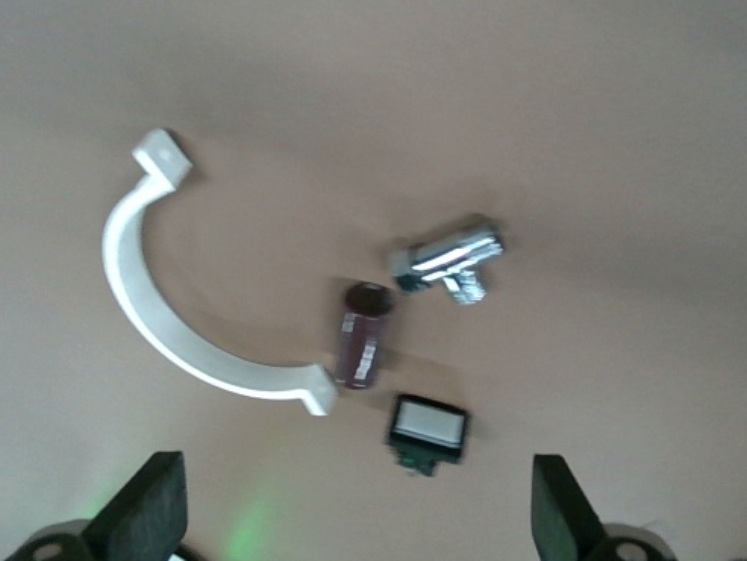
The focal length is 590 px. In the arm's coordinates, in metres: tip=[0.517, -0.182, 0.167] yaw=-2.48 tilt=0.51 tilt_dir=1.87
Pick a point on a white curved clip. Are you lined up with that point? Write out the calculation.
White curved clip: at (164, 162)
Spot straight below the gripper: (437, 210)
Error right in the picture: about -0.141 m
Error up in the picture: about 0.024 m
Picture right, in the arm's axes = (cos(yaw), sin(yaw)) = (cos(-2.48), sin(-2.48)) = (-0.789, -0.614)
Picture up, in the arm's axes = (-sin(yaw), cos(yaw)) = (0.614, -0.789)
Move = error right * picture right + error up * picture up = -0.141 * (-0.789, -0.614) + 0.024 * (0.614, -0.789) = (0.126, 0.068) m
Target = tip + move = (0.517, -0.182) + (0.126, 0.068) = (0.643, -0.114) m
Length of the move = sqrt(0.126^2 + 0.068^2) = 0.143 m
Lined up (within 0.02 m)? 0.143 >= 0.02, so no
